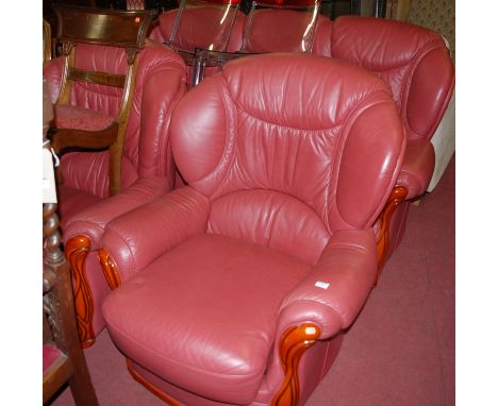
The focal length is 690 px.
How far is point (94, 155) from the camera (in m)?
2.623
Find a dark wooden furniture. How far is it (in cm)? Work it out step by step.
Location: (98, 35)
Endpoints: (102, 10), (111, 192)
Span in the image = √((111 − 102)² + (192 − 10)²) = 182 px
Real span ≈ 66.3 cm
Depth = focal length × real span / span in the image = 690 × 66.3 / 182 = 251.4 cm
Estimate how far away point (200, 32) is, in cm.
365.7
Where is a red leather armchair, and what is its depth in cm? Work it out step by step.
Location: (135, 162)
Endpoints: (82, 342), (146, 45)
Span in the image = √((146 − 82)² + (342 − 45)²) = 304 px
Real span ≈ 107.5 cm
Depth = focal length × real span / span in the image = 690 × 107.5 / 304 = 244.0 cm
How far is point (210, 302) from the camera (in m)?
2.011
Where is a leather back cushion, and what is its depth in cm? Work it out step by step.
Location: (288, 148)
Endpoints: (171, 141), (401, 156)
Span in the image = √((401 − 171)² + (156 − 141)²) = 230 px
Real span ≈ 74.3 cm
Depth = focal length × real span / span in the image = 690 × 74.3 / 230 = 222.9 cm
